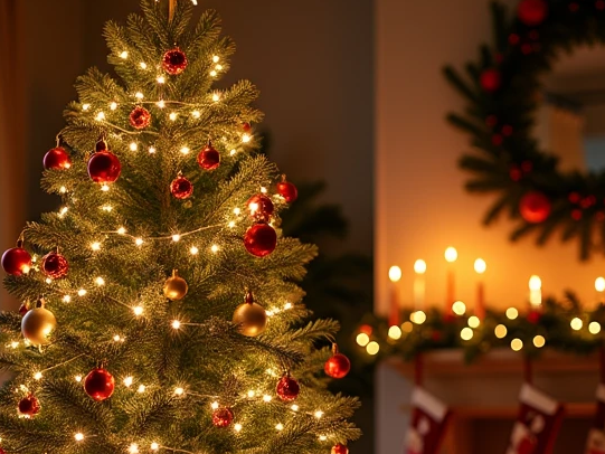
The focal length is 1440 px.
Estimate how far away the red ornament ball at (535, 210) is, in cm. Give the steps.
Opposite edges: (535, 191), (535, 224)
Actual span ≈ 11.3 cm
Span in pixels = 224 - 191 = 33 px
Distance from the camera = focal length × actual span / span in pixels = 1440 × 11.3 / 33 = 493.1 cm
